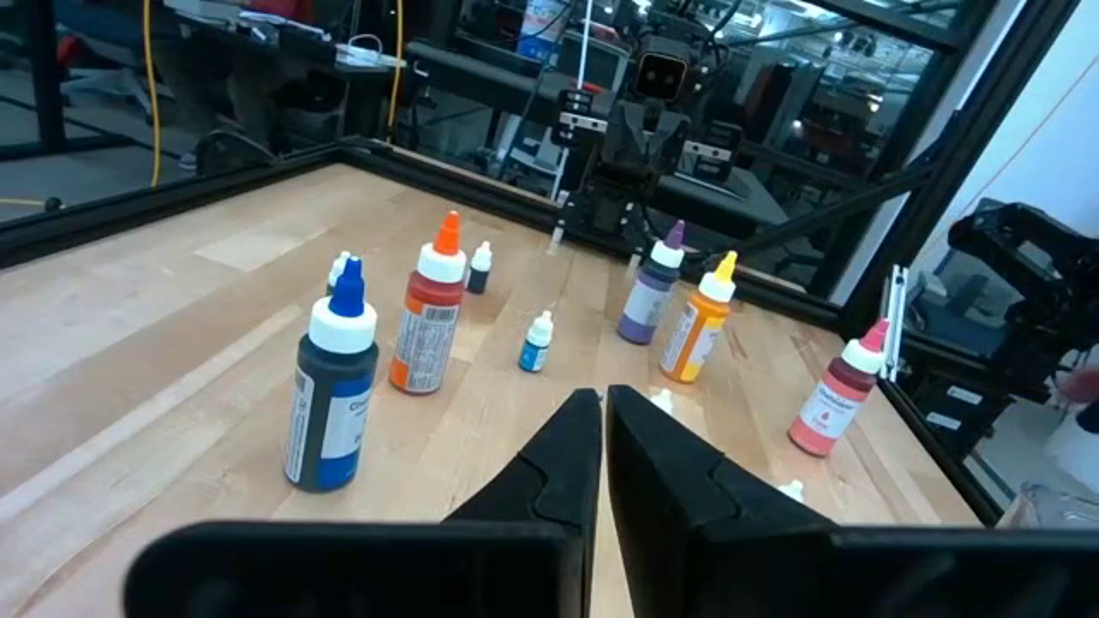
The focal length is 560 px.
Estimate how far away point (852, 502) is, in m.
0.403
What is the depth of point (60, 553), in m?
0.210
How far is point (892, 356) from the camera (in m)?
0.651
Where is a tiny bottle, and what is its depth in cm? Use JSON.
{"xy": [540, 335], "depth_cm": 41.7}
